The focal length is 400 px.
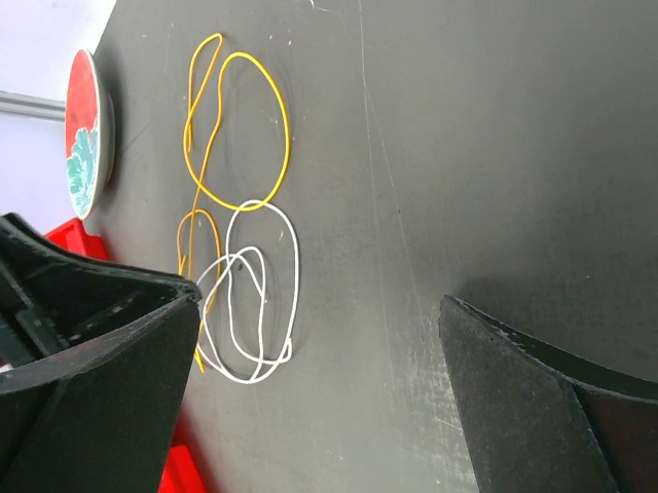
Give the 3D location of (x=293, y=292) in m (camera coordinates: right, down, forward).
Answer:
(-0.020, 0.024, 0.226)

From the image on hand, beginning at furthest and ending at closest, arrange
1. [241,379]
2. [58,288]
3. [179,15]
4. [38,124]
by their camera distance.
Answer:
[38,124], [179,15], [241,379], [58,288]

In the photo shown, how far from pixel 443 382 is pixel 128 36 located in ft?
1.61

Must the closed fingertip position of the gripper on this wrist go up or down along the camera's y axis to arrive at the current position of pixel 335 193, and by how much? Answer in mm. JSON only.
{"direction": "up", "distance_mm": 48}

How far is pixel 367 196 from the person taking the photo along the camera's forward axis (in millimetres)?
181

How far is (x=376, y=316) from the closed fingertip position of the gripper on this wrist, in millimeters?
41

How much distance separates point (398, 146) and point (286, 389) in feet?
0.50

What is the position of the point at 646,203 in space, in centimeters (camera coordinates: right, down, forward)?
(8.4, -1.2, 10.5)

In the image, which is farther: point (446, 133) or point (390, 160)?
point (390, 160)

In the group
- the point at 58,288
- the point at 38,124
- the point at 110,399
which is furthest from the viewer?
the point at 38,124

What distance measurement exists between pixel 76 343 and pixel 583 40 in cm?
25.9

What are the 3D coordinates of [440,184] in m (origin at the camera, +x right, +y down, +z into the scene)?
(0.042, -0.025, 0.152)

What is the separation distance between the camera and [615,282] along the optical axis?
111 millimetres

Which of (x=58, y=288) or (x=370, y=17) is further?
(x=58, y=288)

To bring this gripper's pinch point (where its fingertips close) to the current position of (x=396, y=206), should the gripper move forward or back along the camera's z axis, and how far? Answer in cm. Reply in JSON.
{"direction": "forward", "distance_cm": 2.0}

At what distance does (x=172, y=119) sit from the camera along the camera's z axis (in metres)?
0.35

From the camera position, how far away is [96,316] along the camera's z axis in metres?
0.23

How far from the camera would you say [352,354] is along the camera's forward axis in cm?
19.3

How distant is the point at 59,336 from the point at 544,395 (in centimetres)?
22.8

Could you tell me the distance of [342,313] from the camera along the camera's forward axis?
7.74 inches

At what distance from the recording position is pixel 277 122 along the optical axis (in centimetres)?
23.2

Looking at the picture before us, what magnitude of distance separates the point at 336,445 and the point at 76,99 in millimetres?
602

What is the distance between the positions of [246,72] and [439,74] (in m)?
0.15

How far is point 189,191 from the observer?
1.084ft

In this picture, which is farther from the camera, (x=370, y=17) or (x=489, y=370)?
(x=370, y=17)

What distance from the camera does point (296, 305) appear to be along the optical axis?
22.4 centimetres

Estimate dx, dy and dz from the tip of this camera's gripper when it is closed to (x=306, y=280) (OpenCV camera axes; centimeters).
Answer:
(-0.8, -0.4, 6.8)
